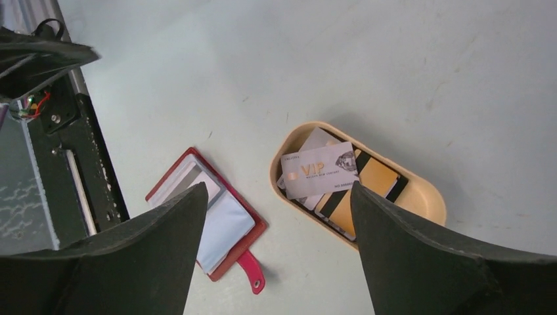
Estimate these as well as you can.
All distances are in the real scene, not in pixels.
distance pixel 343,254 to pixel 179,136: 27.9 cm
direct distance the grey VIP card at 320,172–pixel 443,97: 17.0 cm
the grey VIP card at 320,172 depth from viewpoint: 32.9 cm
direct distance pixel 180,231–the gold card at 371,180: 25.1 cm
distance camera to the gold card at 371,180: 31.7 cm
